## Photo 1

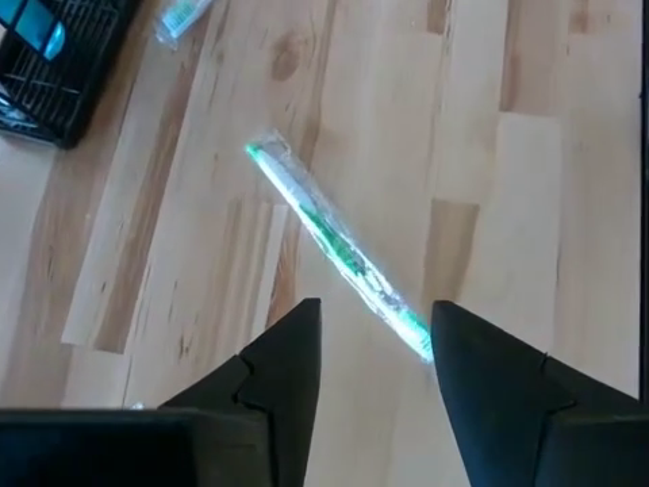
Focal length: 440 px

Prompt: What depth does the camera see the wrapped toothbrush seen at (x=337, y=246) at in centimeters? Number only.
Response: 27.7

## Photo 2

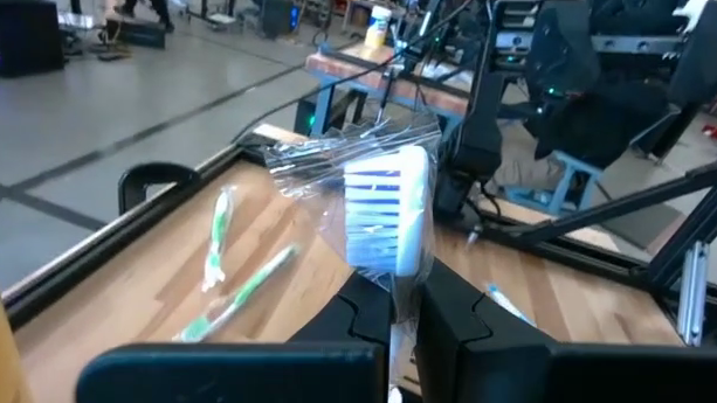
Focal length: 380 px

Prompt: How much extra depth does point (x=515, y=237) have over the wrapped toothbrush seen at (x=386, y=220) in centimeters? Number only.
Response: 54.7

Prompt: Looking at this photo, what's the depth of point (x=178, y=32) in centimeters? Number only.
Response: 499.5

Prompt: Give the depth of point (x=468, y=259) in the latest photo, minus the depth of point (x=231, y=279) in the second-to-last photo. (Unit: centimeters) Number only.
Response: 29.0

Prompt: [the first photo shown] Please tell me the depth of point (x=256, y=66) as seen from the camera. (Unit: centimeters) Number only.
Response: 32.2

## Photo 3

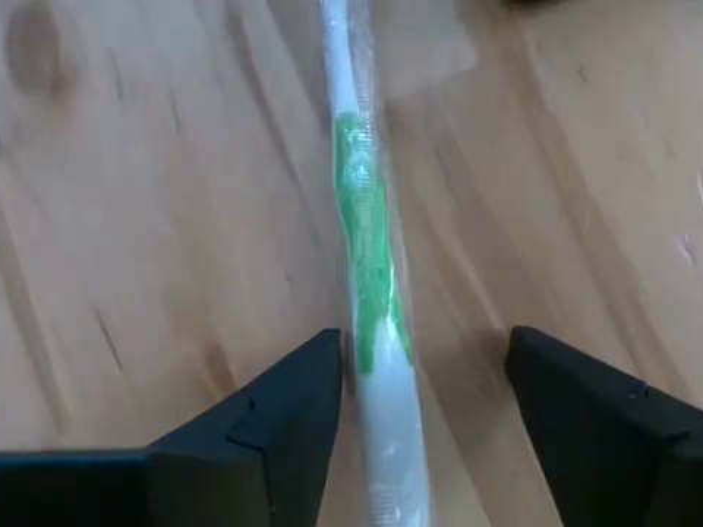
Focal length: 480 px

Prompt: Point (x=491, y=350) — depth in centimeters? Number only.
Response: 9.0

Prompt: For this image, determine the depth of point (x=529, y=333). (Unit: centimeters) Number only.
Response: 8.8

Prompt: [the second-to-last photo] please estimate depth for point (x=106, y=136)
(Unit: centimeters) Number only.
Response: 234.9

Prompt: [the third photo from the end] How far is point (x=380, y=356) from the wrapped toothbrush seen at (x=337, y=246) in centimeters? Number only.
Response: 7.3

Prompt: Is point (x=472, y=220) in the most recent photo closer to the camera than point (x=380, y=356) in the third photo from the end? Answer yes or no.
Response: yes

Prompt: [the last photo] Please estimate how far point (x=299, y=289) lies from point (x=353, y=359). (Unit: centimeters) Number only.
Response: 1.7

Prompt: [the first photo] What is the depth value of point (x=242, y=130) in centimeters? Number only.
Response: 31.0

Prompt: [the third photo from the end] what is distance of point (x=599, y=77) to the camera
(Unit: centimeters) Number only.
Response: 29.9

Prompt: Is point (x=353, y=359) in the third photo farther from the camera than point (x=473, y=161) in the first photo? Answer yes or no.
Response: no

